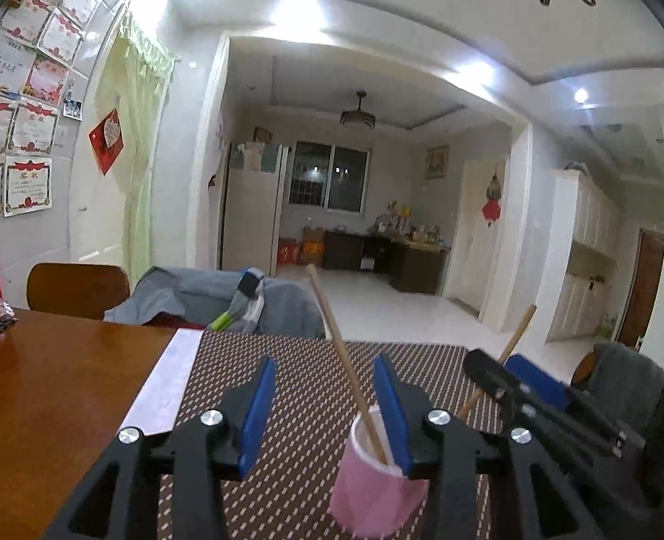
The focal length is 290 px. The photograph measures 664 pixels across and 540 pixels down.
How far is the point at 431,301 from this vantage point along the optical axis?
344.7 cm

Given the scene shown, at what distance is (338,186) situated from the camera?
15.336 feet

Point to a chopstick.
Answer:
(344,352)

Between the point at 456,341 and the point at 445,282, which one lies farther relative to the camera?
the point at 445,282

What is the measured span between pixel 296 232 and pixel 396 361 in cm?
434.6

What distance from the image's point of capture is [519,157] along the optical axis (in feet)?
7.921

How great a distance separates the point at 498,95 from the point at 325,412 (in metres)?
3.135

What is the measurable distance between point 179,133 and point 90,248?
1.092 metres

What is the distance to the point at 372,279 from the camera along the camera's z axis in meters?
4.196

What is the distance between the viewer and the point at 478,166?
325.3 cm

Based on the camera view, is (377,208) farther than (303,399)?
Yes

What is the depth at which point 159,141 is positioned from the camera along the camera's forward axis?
1713mm

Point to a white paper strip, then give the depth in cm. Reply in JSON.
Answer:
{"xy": [167, 379], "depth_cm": 33.6}

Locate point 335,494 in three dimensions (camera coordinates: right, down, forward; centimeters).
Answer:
(0.5, 19.0, 18.7)

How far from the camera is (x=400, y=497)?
14.3 cm

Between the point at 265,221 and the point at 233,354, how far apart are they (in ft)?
10.298

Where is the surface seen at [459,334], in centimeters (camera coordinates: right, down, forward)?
(121.0, 59.5, 245.3)

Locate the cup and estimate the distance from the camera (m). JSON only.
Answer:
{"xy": [374, 486], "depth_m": 0.149}

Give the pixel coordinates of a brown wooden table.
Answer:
(28, 398)

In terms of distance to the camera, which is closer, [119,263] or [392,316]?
[119,263]

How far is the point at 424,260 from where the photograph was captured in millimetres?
3637
